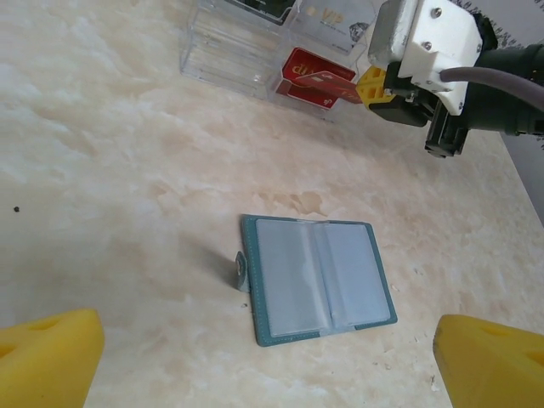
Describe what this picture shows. An open teal card wallet with clear sleeves lies on a cream marbled surface, while another gripper with yellow fingertips is at a red card by a clear plastic holder at the top.
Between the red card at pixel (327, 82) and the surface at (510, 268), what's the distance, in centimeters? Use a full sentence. The distance of the red card at pixel (327, 82) from the surface at (510, 268) is about 40.5 centimeters.
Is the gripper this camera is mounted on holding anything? No, nothing can be seen between its yellow fingers.
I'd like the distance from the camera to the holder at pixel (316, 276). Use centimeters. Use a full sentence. In camera coordinates, the holder at pixel (316, 276) has a depth of 28.9 centimeters.
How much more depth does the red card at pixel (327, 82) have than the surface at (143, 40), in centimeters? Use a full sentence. Depth-wise, the red card at pixel (327, 82) exceeds the surface at (143, 40) by 5.2 centimeters.
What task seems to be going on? Handling cards with robot grippers.
